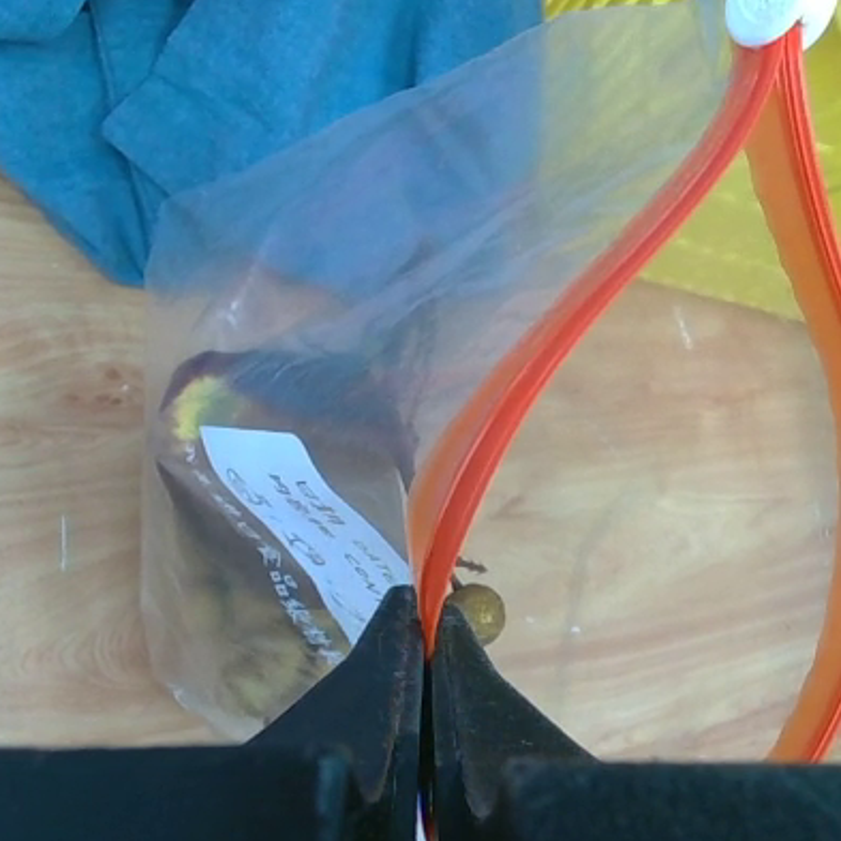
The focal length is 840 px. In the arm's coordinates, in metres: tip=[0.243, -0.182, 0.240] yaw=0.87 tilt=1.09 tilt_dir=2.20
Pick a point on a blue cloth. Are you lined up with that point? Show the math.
Blue cloth: at (110, 101)
Going straight down, the gripper lands at: (211, 632)
Offset right in the image ≈ -0.060 m
Offset up in the image ≈ 0.204 m
Image right, in the arm's axes = (cos(yaw), sin(yaw)) = (cos(0.87), sin(0.87)) = (0.645, 0.764)
Image up, in the arm's axes = (-sin(yaw), cos(yaw)) = (-0.764, 0.645)
Move = offset right * image right + offset up * image up = -0.060 * (0.645, 0.764) + 0.204 * (-0.764, 0.645) = (-0.195, 0.086) m
Goal = tip + move = (0.243, -0.182) + (-0.195, 0.086) = (0.048, -0.096) m
Length of the move = sqrt((-0.195)^2 + 0.086^2) = 0.213 m
Lined up (within 0.02 m)? 0.213 >= 0.02, so no
